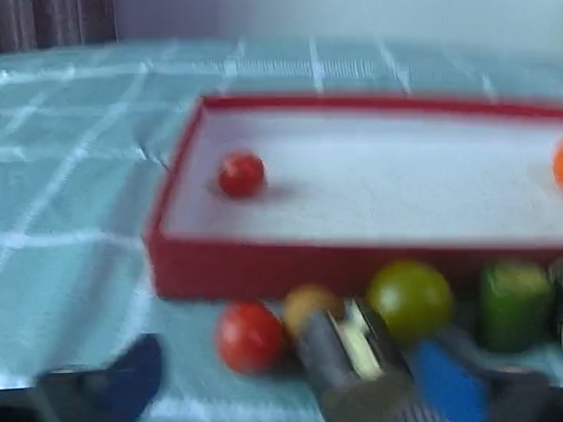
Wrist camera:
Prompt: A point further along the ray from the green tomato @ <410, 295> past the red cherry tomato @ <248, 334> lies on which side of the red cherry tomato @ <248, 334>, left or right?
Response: Left

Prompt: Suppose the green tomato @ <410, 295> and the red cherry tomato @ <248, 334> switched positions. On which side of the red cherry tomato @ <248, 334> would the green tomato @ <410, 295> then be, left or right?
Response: Left

